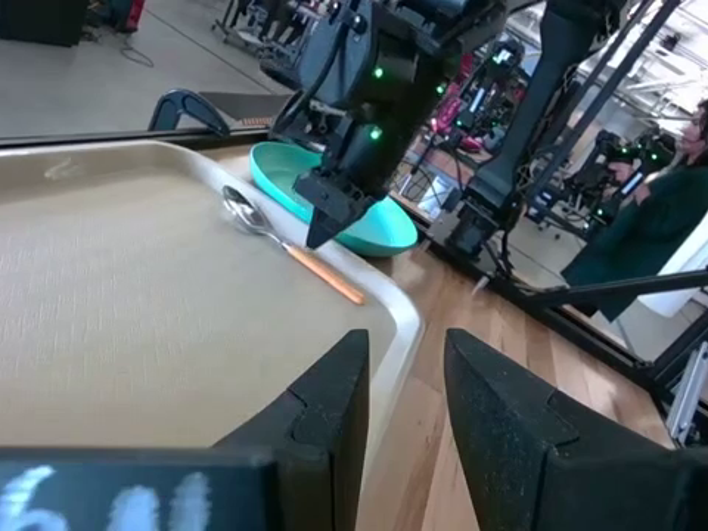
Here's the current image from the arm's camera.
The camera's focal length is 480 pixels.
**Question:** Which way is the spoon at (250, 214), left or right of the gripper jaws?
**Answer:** left

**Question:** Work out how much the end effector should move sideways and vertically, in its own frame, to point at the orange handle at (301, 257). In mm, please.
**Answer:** left 81 mm; down 102 mm

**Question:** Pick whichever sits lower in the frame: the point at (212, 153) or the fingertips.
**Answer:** the fingertips

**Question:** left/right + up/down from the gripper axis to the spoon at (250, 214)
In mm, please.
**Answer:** left 136 mm; down 61 mm

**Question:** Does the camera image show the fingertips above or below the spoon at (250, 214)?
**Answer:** below

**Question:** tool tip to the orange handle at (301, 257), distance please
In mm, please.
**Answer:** 395 mm

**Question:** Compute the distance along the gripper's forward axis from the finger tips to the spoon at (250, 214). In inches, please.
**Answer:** 15.5 in

